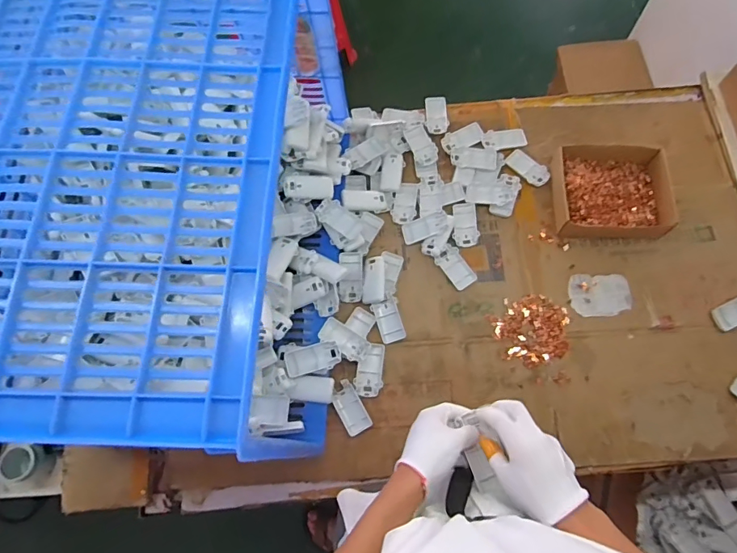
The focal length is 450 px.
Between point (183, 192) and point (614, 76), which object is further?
point (614, 76)

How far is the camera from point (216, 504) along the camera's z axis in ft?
2.54

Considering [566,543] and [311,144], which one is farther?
[311,144]

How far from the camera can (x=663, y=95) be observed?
934 mm

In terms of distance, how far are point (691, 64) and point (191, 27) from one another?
1.39 metres

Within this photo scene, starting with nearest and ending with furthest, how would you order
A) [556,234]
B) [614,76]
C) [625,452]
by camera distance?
1. [625,452]
2. [556,234]
3. [614,76]

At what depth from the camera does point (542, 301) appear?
824mm

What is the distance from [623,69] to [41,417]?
1648 millimetres

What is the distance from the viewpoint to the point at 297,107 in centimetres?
78.8

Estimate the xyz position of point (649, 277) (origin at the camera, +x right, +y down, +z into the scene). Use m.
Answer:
(0.531, 0.002, 0.822)

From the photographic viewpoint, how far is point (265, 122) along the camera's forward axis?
464mm

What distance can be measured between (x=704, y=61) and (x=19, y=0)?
1524 millimetres

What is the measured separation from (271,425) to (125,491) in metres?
0.29

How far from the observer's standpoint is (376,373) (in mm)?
810

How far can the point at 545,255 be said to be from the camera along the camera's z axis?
2.812ft

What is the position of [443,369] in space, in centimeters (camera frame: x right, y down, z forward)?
(13.5, 16.7, 80.2)

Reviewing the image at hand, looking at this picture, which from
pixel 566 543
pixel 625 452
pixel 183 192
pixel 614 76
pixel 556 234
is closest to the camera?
pixel 566 543

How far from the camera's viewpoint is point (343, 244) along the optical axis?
33.60 inches

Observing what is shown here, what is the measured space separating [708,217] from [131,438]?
985 mm

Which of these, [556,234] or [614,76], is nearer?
[556,234]

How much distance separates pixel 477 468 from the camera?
21.04 inches

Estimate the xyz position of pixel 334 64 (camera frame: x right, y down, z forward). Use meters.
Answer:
(-0.056, -0.366, 0.788)

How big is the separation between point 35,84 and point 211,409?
1.271ft
